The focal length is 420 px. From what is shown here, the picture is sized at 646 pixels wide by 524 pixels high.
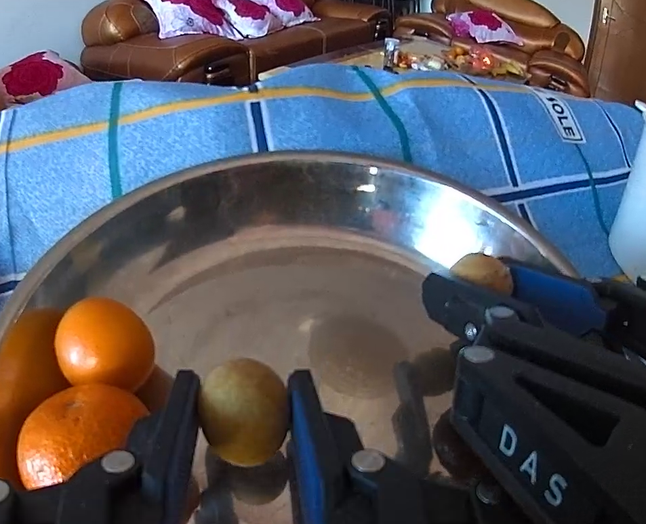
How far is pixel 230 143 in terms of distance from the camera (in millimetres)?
203

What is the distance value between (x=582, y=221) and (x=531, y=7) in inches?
142.66

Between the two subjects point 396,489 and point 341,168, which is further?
point 341,168

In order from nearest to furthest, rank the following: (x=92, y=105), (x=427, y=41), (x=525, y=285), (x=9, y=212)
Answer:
(x=525, y=285), (x=9, y=212), (x=92, y=105), (x=427, y=41)

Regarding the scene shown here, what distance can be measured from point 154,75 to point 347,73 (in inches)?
70.24

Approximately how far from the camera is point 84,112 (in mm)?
193

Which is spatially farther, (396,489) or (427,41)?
(427,41)

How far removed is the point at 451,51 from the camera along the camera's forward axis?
1.686m

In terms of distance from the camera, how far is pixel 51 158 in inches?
7.18

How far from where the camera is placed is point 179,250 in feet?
0.602

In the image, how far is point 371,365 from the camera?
0.162 metres

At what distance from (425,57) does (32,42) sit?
2.069 m

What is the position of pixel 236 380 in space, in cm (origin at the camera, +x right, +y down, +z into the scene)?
(-2.2, 3.1, 10.3)

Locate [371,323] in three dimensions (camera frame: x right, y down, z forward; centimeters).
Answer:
(2.1, 2.6, 17.7)

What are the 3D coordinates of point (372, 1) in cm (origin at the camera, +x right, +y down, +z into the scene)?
(54.7, -230.4, 317.1)

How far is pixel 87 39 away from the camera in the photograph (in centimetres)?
188.0

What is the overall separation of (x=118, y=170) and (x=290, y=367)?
0.130 meters

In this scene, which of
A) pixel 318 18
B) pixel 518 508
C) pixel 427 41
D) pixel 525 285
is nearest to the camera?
pixel 518 508

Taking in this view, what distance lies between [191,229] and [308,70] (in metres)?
0.126

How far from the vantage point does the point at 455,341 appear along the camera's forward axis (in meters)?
0.173

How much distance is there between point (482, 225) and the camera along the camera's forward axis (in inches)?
7.28

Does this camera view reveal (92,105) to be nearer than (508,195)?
Yes

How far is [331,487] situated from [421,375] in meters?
0.095
